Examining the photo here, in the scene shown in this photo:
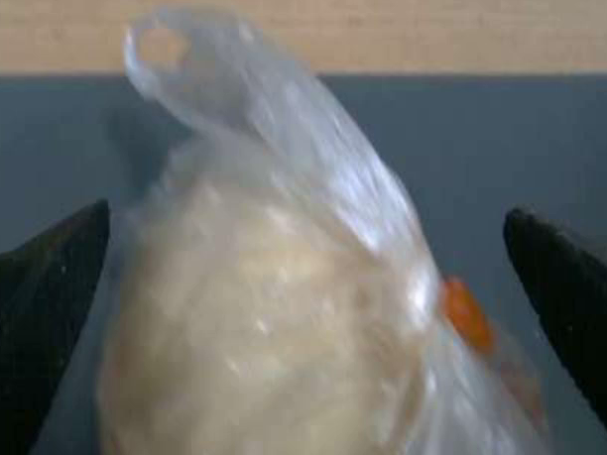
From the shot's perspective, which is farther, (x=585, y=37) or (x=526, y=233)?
(x=585, y=37)

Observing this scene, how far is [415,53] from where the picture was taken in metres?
0.20

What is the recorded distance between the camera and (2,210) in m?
0.14

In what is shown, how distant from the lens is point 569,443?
0.428 ft

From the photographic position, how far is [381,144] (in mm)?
170

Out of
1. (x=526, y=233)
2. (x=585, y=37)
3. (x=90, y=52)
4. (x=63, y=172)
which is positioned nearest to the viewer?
(x=526, y=233)

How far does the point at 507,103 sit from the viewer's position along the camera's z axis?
0.616ft

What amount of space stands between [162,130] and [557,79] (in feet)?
0.51

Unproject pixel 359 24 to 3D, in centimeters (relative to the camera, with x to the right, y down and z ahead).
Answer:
(2.4, -6.4, 20.3)

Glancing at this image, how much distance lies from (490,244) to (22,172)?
0.482ft

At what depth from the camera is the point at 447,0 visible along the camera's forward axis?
0.22 meters

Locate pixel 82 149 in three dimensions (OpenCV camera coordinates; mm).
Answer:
(-71, -19, 150)

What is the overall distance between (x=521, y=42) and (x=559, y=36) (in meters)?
0.02

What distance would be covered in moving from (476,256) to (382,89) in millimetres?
60

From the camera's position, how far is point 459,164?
0.17 m

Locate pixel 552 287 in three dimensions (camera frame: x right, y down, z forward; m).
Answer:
(0.054, 0.010, 0.109)

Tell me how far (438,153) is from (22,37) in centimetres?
16.1

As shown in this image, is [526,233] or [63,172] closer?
[526,233]

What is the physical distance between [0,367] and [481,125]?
0.16 m

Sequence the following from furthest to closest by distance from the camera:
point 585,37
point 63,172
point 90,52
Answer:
point 585,37 → point 90,52 → point 63,172

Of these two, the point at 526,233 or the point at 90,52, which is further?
the point at 90,52

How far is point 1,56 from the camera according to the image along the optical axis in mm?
172

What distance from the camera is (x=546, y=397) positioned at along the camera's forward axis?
0.14 meters
